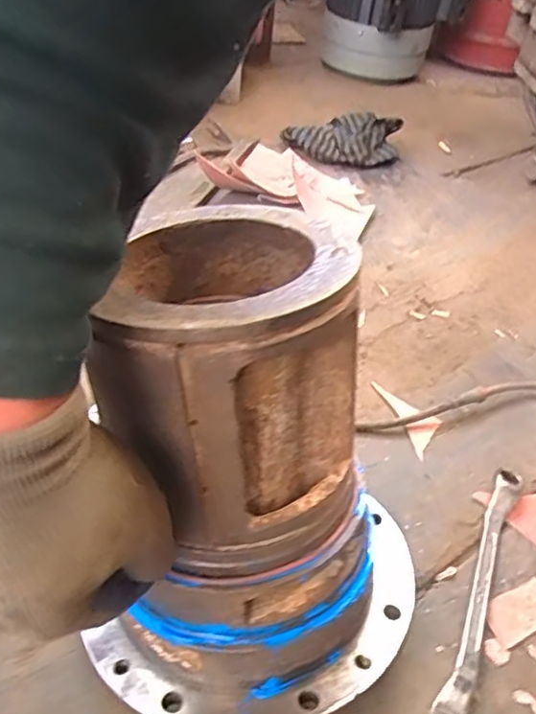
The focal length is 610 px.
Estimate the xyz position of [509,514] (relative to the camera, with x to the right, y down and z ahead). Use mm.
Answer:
(216, 142, 542)

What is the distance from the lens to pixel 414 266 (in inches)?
33.58

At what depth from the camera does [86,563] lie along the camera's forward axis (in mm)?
237

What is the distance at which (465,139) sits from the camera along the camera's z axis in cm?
122.2

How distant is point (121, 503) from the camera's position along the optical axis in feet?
0.804

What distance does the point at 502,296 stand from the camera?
81.8 centimetres

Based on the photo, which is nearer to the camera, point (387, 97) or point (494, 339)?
point (494, 339)

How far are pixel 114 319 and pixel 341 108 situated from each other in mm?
1229

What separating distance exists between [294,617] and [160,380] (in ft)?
0.600

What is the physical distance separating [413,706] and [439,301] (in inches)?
20.07

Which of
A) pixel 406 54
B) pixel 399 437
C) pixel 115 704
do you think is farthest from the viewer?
pixel 406 54

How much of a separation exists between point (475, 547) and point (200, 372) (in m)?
0.364

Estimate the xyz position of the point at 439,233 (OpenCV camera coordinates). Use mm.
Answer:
(253, -180, 925)

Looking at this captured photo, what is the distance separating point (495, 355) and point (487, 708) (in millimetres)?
410

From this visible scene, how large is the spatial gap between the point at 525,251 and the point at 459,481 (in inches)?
18.39

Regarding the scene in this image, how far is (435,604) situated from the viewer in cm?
48.0

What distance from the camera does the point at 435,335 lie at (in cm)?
74.7

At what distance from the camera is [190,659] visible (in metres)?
0.371

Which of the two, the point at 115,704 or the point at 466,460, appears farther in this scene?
the point at 466,460

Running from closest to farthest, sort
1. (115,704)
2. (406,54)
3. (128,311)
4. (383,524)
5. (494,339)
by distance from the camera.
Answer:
(128,311), (115,704), (383,524), (494,339), (406,54)

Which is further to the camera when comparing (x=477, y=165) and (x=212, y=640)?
(x=477, y=165)

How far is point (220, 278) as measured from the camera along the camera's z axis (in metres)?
0.377

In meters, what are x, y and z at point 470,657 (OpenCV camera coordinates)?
(0.145, 0.216, 0.426)
